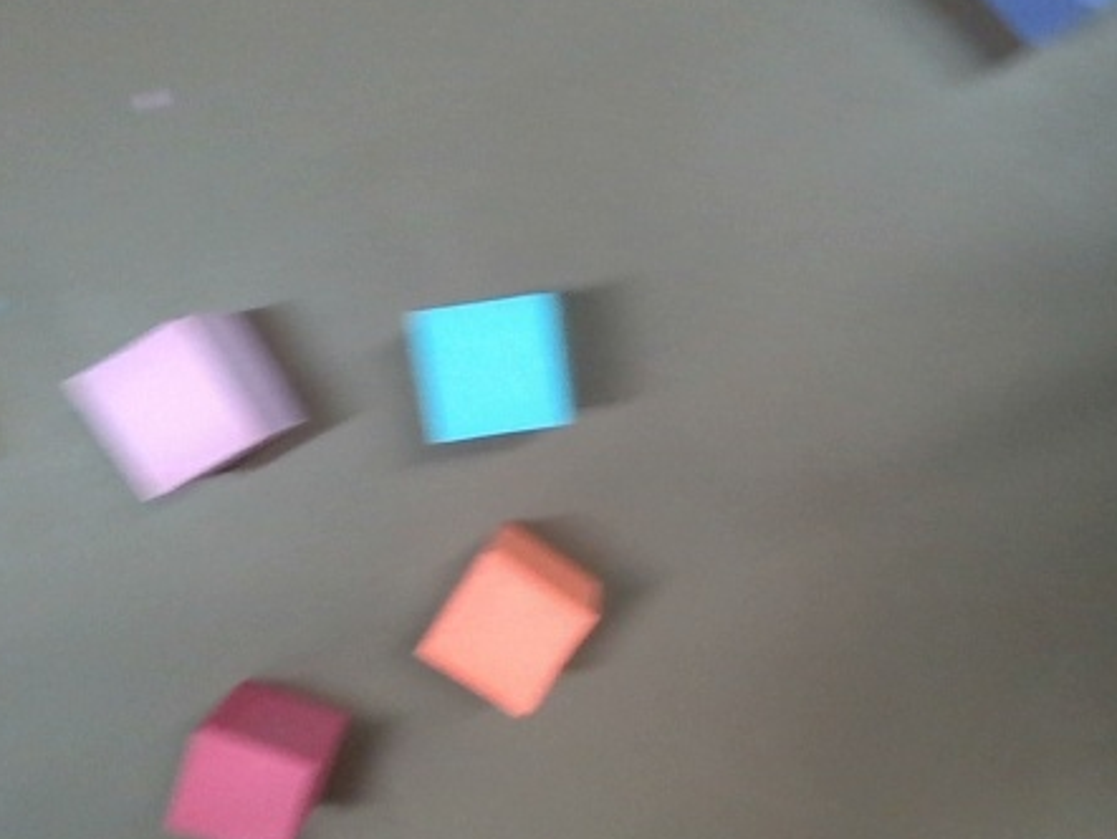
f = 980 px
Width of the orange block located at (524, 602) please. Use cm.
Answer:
Around 6.2 cm.
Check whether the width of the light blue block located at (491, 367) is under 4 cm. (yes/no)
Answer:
No.
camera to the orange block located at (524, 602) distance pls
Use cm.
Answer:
Around 46.2 cm.
